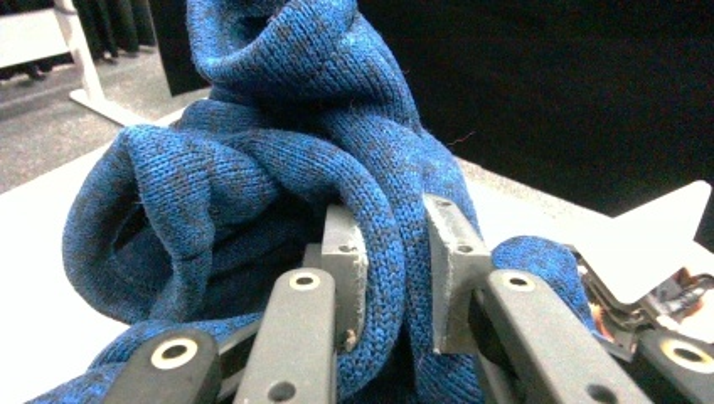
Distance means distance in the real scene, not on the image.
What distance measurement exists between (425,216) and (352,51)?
46 mm

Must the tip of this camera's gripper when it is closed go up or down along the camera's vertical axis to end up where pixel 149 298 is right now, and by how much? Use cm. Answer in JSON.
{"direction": "down", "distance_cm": 2.2}

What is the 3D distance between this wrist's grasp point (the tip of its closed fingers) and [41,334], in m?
0.284

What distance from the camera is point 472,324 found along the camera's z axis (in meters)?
0.076

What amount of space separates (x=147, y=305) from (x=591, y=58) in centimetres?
64.4

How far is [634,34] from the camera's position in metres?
0.498

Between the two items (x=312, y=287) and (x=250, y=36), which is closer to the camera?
(x=312, y=287)

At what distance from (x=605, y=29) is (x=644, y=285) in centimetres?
44.3

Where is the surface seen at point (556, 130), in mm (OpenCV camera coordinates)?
(339, -122, 618)

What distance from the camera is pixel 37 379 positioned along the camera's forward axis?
0.770 ft

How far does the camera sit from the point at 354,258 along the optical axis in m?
0.077

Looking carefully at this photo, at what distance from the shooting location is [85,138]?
141.2 centimetres

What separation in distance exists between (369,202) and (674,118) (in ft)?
2.086

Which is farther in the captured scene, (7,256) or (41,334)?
(7,256)

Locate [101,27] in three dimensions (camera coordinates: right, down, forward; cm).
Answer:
(-118.9, -81.3, 168.7)

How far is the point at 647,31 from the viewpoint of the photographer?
1.604 feet

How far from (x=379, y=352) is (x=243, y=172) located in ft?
0.179

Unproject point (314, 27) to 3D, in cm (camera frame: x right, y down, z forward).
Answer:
(-1.0, -4.1, 8.6)

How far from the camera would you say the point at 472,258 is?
7.6cm

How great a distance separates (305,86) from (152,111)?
1.781m

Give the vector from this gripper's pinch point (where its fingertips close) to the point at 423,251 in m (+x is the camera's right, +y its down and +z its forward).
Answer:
(0.007, 0.005, -0.024)

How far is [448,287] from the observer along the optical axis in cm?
7.8

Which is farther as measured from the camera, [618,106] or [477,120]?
[477,120]

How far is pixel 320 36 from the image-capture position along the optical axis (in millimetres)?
88

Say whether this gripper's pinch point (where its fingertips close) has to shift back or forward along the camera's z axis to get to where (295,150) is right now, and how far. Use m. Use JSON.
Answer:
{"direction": "back", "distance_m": 0.019}

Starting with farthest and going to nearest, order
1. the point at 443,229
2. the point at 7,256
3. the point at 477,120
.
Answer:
the point at 477,120 > the point at 7,256 > the point at 443,229

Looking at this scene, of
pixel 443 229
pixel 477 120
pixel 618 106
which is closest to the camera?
pixel 443 229
